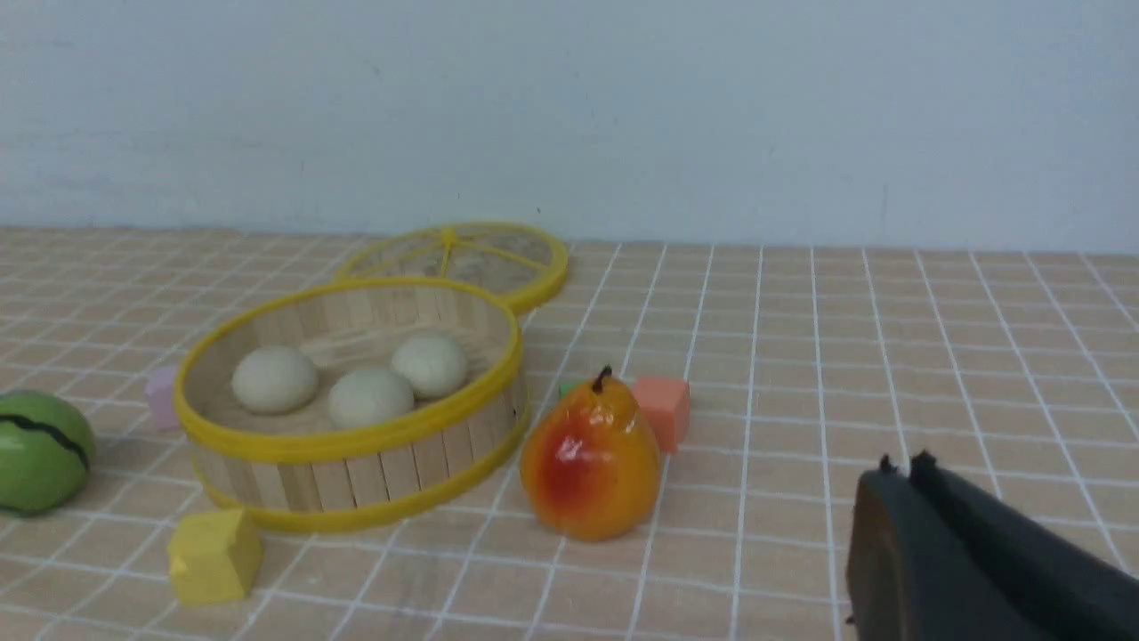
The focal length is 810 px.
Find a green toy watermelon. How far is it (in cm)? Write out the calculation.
Location: (45, 428)
Edge pixels: (47, 393), (47, 509)
Span in pixels = 509 - 393 = 116 px
True span ≈ 7.1 cm
Distance = focal length × true span / span in pixels = 810 × 7.1 / 116 = 49.6 cm
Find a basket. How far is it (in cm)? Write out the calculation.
Location: (318, 479)
Edge pixels: (191, 449), (521, 359)
Span in pixels = √((521 - 191)² + (449 - 359)²) = 342 px
True span ≈ 20.3 cm
Distance = focal length × true span / span in pixels = 810 × 20.3 / 342 = 48.1 cm
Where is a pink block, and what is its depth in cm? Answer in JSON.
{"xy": [156, 394], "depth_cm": 60.0}
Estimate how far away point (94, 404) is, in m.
0.628
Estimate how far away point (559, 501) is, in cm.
43.5
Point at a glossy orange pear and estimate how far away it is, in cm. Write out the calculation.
Location: (591, 452)
Edge pixels: (532, 508), (649, 426)
Span in pixels = √((649 - 532)² + (508 - 426)²) = 143 px
True span ≈ 7.9 cm
Distance = focal length × true span / span in pixels = 810 × 7.9 / 143 = 44.7 cm
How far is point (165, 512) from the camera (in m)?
0.507
